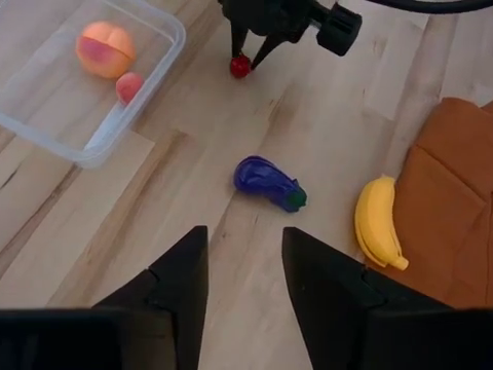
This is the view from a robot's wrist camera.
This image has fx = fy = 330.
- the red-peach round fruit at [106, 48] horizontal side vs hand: left
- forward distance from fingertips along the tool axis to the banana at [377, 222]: 19.3 centimetres
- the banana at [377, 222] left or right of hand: right
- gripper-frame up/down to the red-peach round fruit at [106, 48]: up 7.2 centimetres
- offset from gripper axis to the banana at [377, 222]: right 14.4 centimetres, then down 8.4 centimetres
